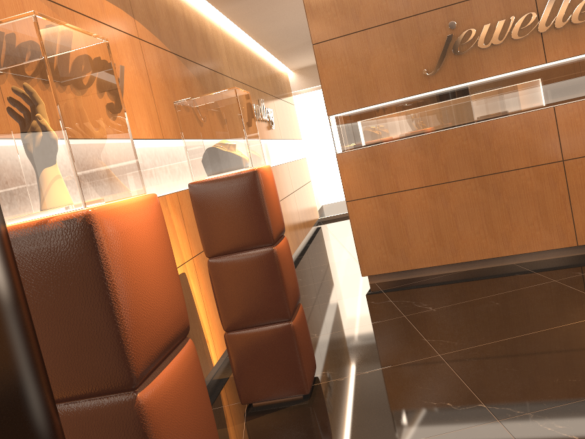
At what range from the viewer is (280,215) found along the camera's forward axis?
12.4ft

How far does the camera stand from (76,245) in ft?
4.78

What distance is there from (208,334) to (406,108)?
9.82 ft

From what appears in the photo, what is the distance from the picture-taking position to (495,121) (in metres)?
5.50

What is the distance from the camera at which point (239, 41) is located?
790cm

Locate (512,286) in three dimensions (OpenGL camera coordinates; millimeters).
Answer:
(1934, -585, -5023)

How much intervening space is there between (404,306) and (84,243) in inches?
160

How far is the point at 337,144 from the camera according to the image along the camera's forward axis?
6.04m

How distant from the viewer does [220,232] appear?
357 cm

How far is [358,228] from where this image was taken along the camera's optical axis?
6.11 meters

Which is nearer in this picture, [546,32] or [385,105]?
[546,32]

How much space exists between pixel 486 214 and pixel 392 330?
1821mm

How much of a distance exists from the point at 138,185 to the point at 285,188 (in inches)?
288

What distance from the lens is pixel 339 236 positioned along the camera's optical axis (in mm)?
10001

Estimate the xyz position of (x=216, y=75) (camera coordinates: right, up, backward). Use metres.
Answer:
(-0.82, 1.56, -6.25)

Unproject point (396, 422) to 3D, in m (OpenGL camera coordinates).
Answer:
(0.56, -1.10, -3.11)

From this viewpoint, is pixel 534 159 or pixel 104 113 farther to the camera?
pixel 534 159

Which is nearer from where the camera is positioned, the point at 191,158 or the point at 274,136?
the point at 191,158

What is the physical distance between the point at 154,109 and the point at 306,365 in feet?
7.01

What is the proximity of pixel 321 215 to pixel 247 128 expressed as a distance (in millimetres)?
9229

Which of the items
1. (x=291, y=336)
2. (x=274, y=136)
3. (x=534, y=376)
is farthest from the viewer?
(x=274, y=136)

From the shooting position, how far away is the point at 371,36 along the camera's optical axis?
5.73m

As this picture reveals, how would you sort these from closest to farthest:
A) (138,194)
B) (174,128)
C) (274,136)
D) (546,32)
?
(138,194) < (174,128) < (546,32) < (274,136)
